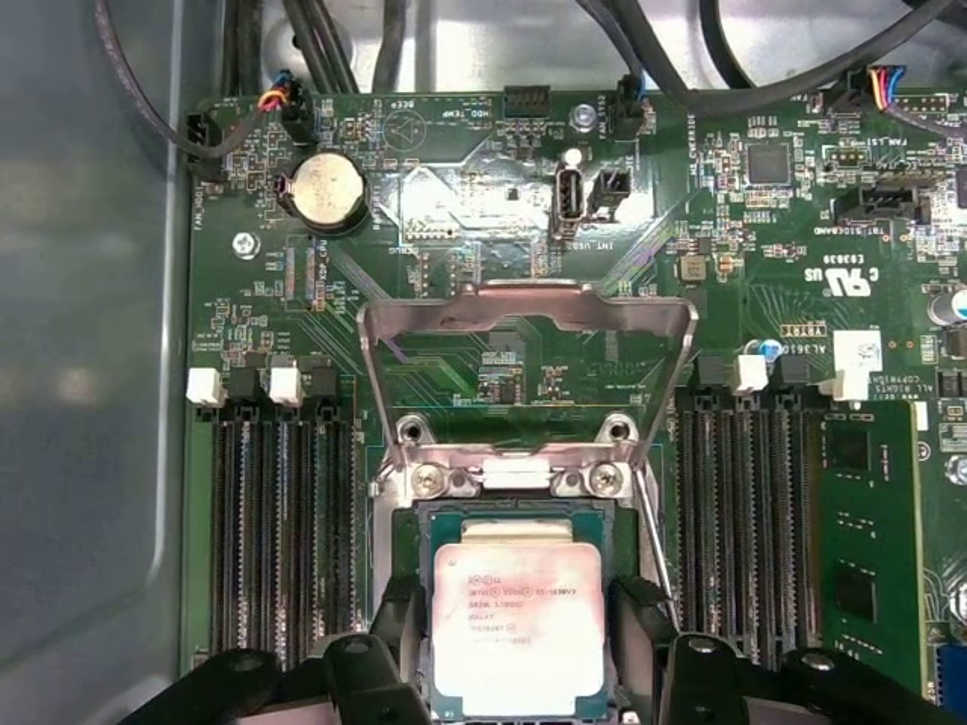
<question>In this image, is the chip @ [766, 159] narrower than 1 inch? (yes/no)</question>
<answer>yes</answer>
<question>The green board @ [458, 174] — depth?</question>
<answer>6.6 inches</answer>
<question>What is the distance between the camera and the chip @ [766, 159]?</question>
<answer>6.6 inches</answer>
